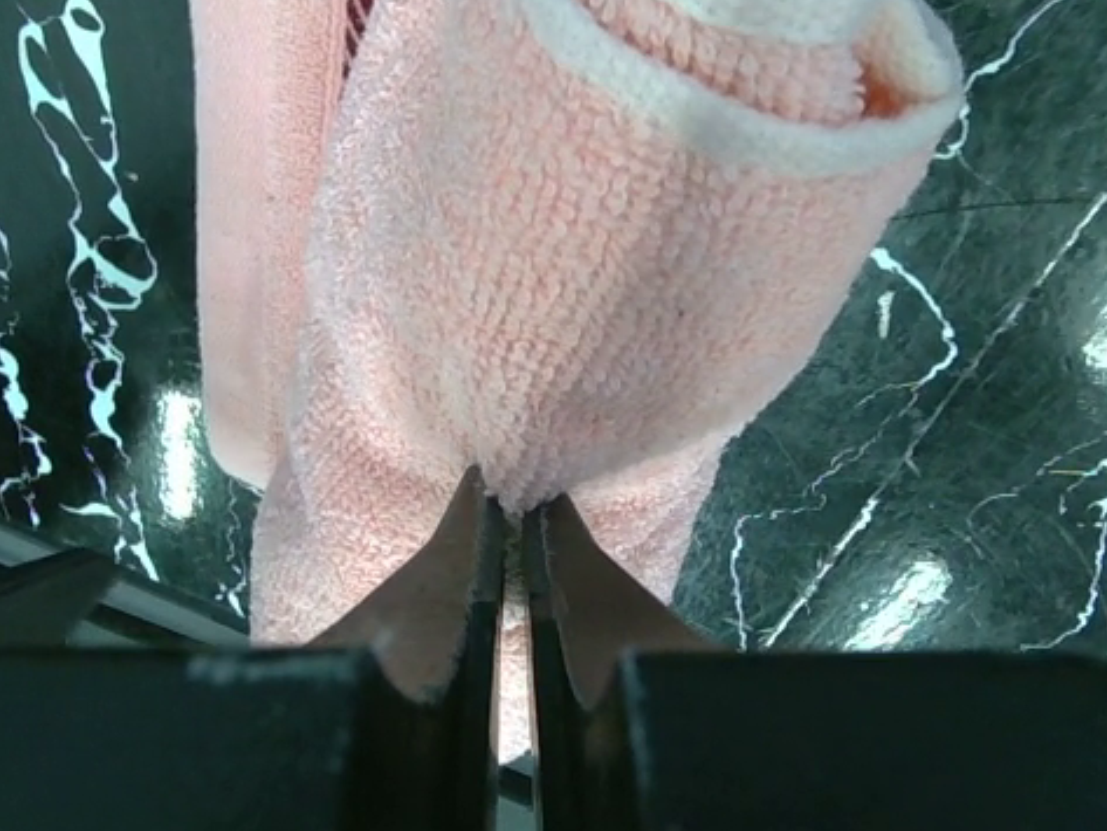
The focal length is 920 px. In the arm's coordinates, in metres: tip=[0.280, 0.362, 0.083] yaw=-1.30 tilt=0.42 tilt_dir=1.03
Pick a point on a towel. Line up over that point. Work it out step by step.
Towel: at (548, 197)
Going straight down, the gripper lands at: (610, 292)
Gap right in the image ≈ 0.006 m (measured parallel to the ground, though from here the point appears left of the landing spot)
Gap up in the image ≈ 0.052 m
Image right, in the arm's axes = (cos(yaw), sin(yaw)) = (cos(-1.30), sin(-1.30)) = (0.267, -0.964)
Image up, in the arm's axes = (-sin(yaw), cos(yaw)) = (0.964, 0.267)
Move = gap right × image right + gap up × image up = 0.006 × (0.267, -0.964) + 0.052 × (0.964, 0.267) = (0.052, 0.008) m
Target = tip + move = (0.280, 0.362) + (0.052, 0.008) = (0.332, 0.370) m
Length of the move = √(0.052² + 0.008²) = 0.053 m
Lined up to begin with (within 0.02 m)? 0.053 ≥ 0.02, so no
